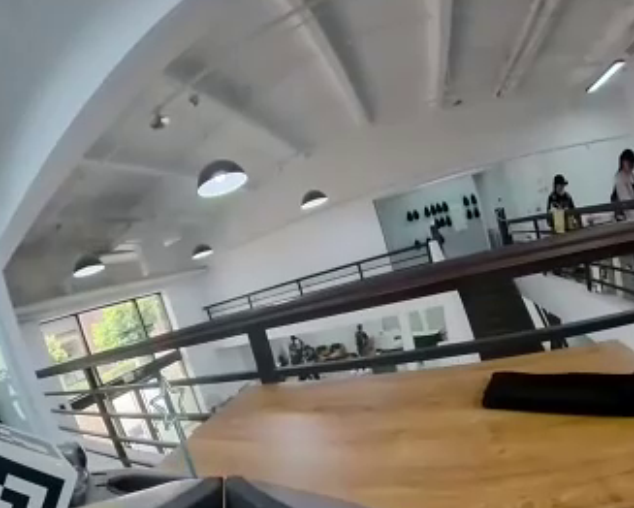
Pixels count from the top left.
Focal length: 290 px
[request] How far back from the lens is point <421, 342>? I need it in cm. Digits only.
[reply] 689.6
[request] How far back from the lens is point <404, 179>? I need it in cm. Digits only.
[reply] 635.0
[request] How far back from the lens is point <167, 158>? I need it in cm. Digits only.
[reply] 434.7
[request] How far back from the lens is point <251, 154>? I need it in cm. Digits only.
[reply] 543.2
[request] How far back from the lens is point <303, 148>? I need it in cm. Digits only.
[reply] 627.2
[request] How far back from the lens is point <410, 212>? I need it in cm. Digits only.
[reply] 729.4
